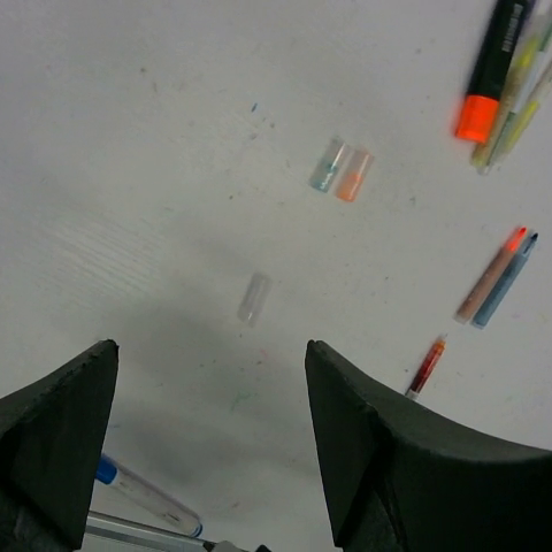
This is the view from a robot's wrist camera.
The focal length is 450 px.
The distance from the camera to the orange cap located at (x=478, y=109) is 0.349 metres.
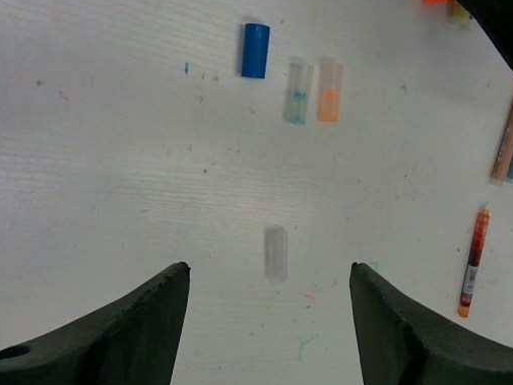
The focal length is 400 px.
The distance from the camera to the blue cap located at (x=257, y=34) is 0.233 metres.
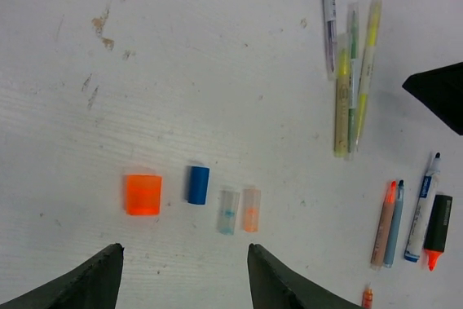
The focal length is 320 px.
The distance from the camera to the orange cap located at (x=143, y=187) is 0.244 metres.
